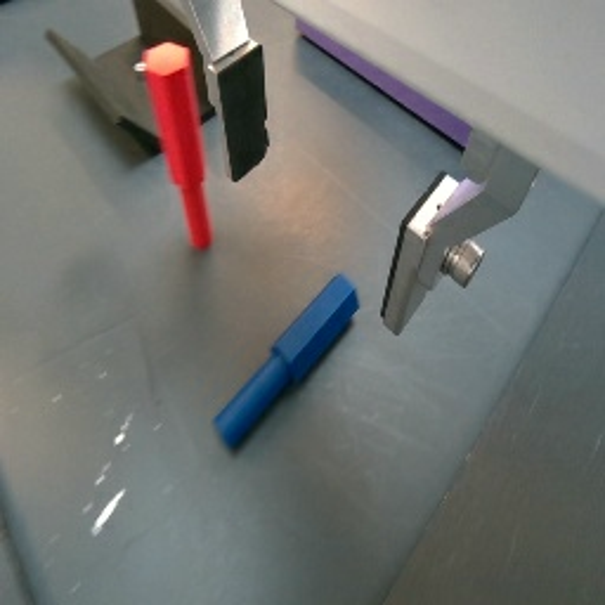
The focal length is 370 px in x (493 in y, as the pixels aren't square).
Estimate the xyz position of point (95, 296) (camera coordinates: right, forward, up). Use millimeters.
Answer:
(-130, 238, 3)

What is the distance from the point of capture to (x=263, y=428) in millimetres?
204

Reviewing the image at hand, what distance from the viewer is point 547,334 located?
0.717 feet

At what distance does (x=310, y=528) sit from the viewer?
0.600 feet

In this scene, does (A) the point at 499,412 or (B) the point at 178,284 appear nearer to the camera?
(A) the point at 499,412

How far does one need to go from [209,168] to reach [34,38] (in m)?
0.24

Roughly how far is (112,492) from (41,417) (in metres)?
0.06

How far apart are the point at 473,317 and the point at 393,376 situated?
0.216 ft

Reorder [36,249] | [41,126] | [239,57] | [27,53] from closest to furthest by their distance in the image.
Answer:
[239,57]
[36,249]
[41,126]
[27,53]

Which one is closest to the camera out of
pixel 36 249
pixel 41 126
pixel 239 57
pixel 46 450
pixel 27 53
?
pixel 239 57

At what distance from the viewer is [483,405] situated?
0.698 ft

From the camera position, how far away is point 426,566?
164mm

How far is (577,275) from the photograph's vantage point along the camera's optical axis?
0.24m

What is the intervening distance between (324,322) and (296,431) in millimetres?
48

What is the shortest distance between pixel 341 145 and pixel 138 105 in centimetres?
17.5

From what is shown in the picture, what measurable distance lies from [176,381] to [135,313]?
0.05 m

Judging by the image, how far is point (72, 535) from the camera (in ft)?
0.59

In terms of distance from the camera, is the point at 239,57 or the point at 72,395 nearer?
the point at 239,57

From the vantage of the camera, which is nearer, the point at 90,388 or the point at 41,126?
the point at 90,388

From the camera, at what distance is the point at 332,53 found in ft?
1.17

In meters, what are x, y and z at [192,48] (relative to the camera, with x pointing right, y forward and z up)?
(-0.083, 0.296, 0.154)

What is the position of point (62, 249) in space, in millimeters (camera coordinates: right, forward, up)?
(-162, 253, 27)

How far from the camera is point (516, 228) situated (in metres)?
0.27
